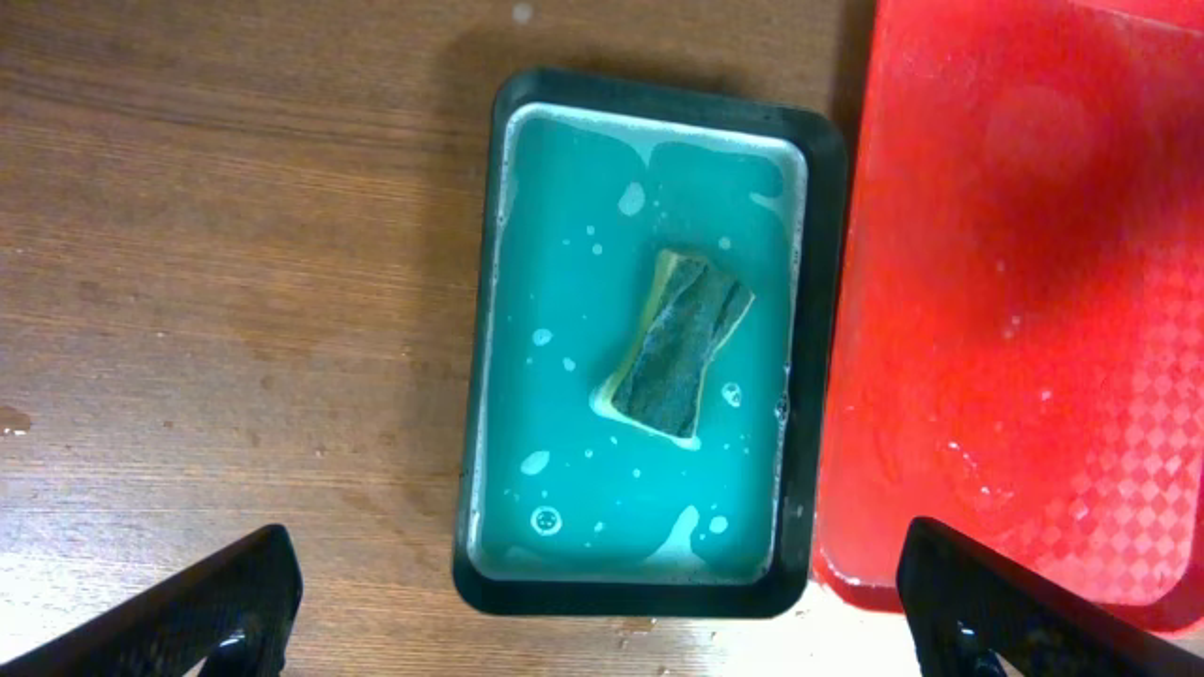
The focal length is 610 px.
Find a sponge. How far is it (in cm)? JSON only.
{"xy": [697, 307], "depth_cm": 33.3}
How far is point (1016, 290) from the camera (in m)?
0.39
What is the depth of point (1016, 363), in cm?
38.7
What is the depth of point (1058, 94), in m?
0.39
